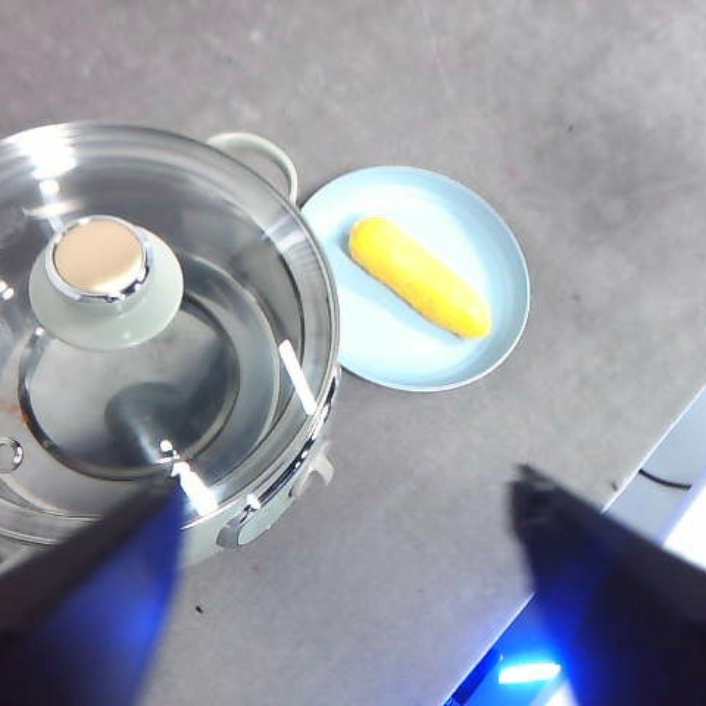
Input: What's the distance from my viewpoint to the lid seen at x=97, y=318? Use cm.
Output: 31.6 cm.
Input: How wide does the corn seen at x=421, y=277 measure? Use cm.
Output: I'd estimate 4.2 cm.
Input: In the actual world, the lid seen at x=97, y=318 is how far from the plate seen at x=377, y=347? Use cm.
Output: roughly 24.6 cm
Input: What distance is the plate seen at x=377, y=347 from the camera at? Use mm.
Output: I'd estimate 518 mm.
